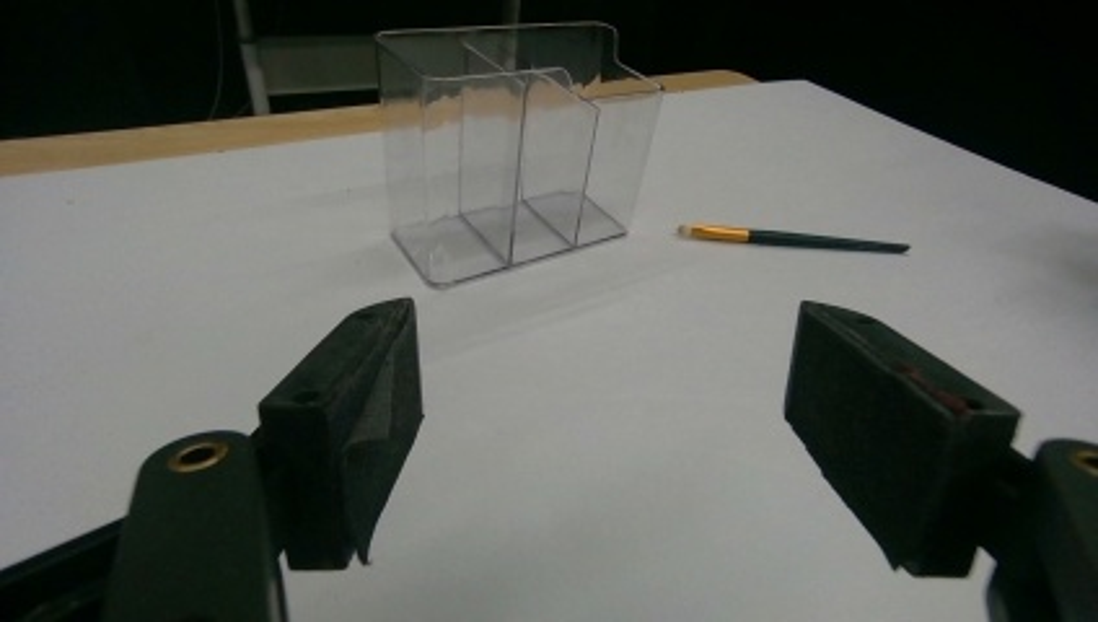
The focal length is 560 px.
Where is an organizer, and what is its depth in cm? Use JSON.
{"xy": [519, 112], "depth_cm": 23.5}
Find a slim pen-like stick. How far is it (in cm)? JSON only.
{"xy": [703, 231], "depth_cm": 33.8}
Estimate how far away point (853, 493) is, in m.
0.083
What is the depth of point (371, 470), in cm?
7.8
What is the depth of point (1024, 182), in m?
0.477
